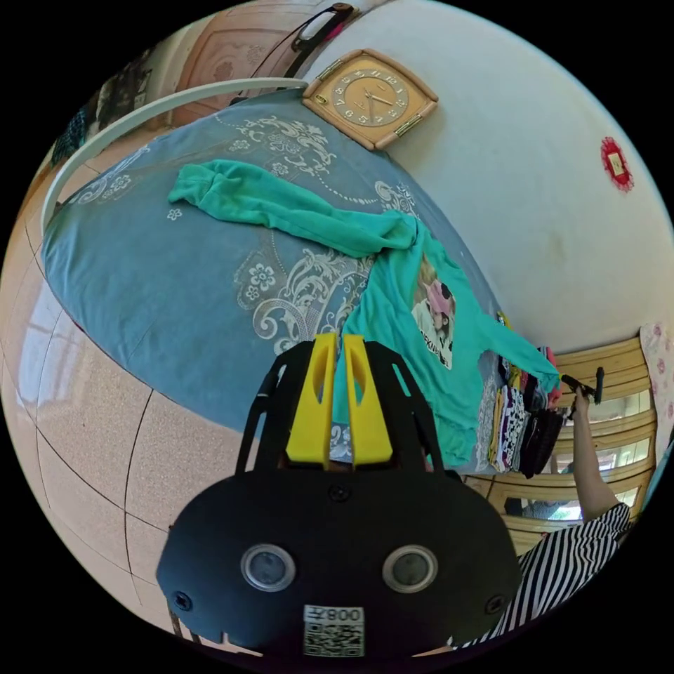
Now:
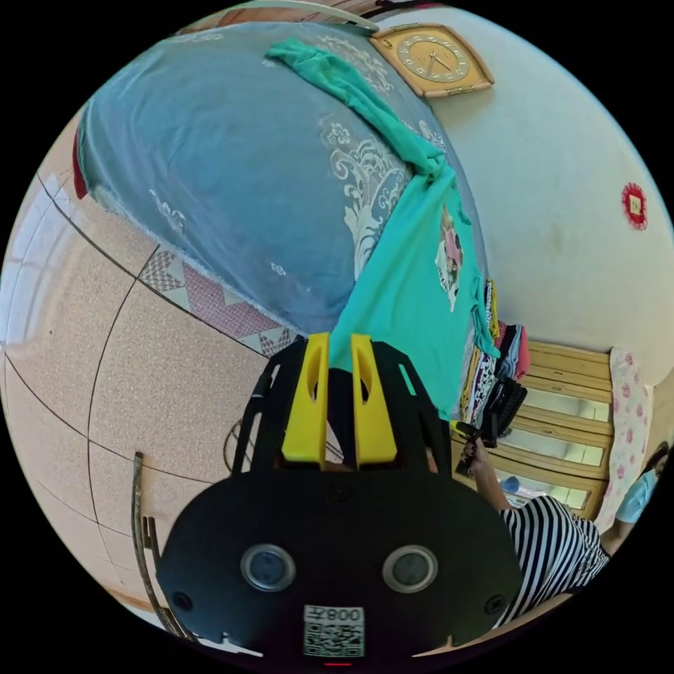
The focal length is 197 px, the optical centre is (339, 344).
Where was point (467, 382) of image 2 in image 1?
[493, 435]
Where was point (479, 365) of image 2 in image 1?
[503, 412]
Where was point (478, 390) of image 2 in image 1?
[505, 439]
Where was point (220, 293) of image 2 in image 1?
hidden
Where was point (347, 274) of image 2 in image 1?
hidden
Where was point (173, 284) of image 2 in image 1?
hidden
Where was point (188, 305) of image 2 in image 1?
hidden
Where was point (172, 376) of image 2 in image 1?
[197, 468]
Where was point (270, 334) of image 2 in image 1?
hidden
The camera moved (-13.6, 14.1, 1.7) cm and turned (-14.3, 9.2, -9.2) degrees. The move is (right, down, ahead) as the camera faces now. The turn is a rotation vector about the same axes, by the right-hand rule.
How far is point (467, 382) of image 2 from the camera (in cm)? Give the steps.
In image 1: (493, 435)
Lens distortion: too large to triangulate
Depth by eye: about 93.9 cm
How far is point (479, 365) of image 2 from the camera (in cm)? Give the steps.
In image 1: (503, 412)
Lens distortion: too large to triangulate
Depth by eye: about 95.9 cm
